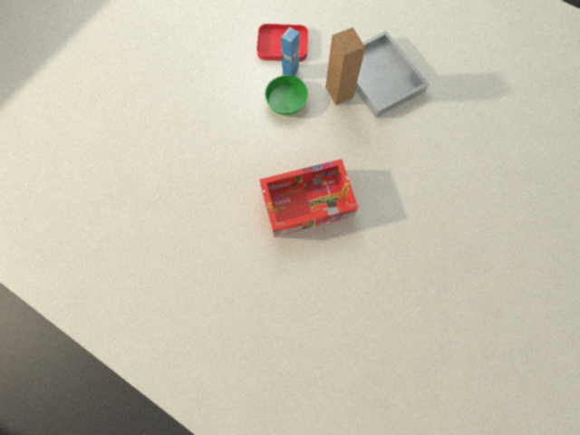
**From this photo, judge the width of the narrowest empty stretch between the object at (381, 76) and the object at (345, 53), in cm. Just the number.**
0.8

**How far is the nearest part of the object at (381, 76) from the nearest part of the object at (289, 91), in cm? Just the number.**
7.6

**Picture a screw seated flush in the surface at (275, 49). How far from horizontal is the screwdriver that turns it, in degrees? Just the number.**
90

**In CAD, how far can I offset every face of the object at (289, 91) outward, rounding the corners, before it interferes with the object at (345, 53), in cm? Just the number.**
3.5

